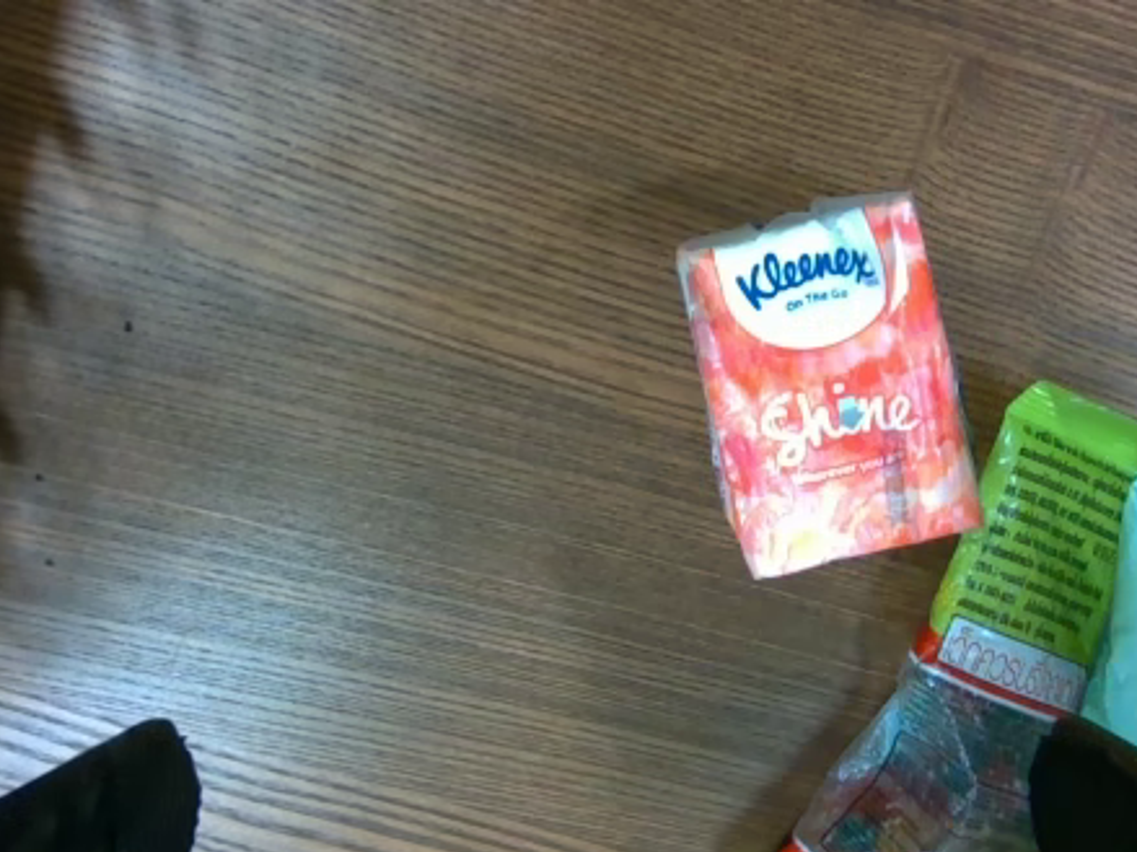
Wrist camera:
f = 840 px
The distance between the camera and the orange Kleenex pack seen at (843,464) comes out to 18.0cm.
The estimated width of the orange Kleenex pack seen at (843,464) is 5.1cm.
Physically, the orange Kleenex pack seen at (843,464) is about 7.5cm in length.
